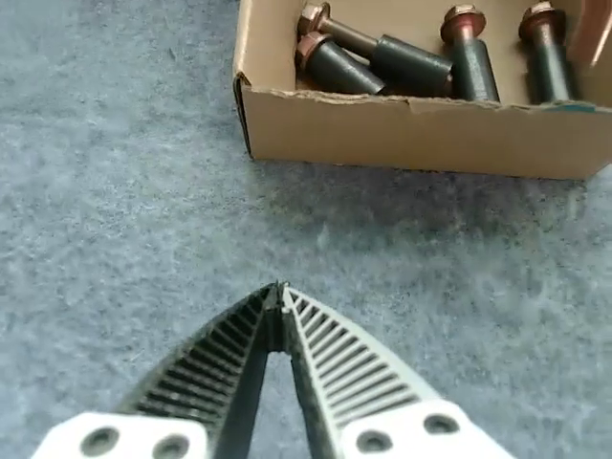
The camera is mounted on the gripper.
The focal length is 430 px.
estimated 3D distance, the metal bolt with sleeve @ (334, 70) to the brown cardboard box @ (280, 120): 0.046 m.
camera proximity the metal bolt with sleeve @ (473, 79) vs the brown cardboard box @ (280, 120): The brown cardboard box.
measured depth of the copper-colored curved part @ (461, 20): 0.199 m.
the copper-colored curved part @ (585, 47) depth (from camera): 0.190 m.
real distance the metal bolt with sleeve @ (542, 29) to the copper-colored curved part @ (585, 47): 0.023 m.
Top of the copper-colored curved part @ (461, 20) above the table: 0.021 m.
